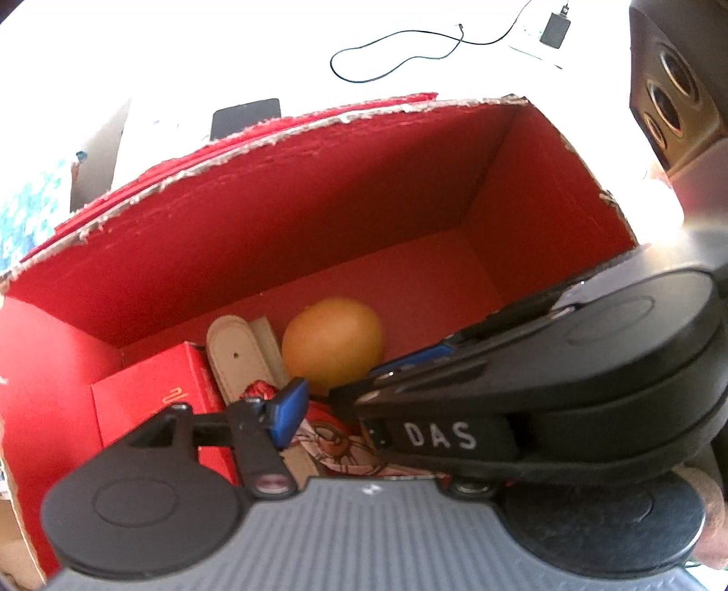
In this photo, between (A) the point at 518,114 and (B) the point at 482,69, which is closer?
(A) the point at 518,114

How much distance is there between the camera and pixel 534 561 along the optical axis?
0.037m

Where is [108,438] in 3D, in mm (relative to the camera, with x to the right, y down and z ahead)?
(-155, 79, 139)

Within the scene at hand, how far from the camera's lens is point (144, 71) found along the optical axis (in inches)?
12.30

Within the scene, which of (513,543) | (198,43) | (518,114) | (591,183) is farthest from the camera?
(198,43)

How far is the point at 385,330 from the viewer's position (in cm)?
22.4

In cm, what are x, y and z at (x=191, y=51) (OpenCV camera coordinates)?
(-25.8, -35.5, 32.5)

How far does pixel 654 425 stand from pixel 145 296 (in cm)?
21.3

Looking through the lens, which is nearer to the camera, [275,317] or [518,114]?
[518,114]

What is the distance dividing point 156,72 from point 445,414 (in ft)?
1.802

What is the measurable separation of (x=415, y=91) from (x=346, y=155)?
0.866ft

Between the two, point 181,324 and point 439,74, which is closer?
point 181,324

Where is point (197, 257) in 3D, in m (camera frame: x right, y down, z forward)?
(-0.091, -0.023, 0.157)

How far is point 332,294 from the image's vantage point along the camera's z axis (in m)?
0.229

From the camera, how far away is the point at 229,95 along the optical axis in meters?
0.310

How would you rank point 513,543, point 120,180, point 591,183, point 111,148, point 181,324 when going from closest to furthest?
point 513,543, point 591,183, point 181,324, point 120,180, point 111,148

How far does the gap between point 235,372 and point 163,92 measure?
39.5cm

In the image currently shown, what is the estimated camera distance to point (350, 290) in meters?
0.231

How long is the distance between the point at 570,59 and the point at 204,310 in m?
0.630

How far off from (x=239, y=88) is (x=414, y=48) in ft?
0.801

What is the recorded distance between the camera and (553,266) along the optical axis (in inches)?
6.98

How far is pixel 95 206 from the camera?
0.331 feet

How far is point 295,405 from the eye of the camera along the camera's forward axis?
0.391ft
